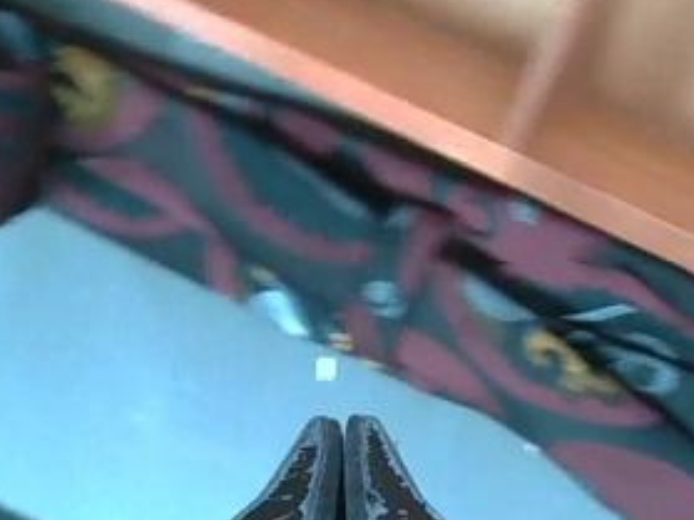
Can you tell how far the spot at (x=247, y=98) is from the camera in m? Round it. Just the number.
Answer:
0.25
Which is closer: the spot at (x=645, y=65), the spot at (x=267, y=464)?
Answer:
spot at (x=645, y=65)
What's the distance to the spot at (x=282, y=307) from the camera position in m? Round it. Just the number.
Answer:
0.27
How far away from the viewer does the spot at (x=369, y=123) sit in m? Round it. Just the number.
Answer:
0.24
Give me the direct distance from the spot at (x=95, y=324) to the spot at (x=267, y=464). Report lengths in m. Round it. Just the number.
Answer:
0.07
More than 0.15m between the camera and the spot at (x=70, y=133)? Return a boolean.
Answer:
true
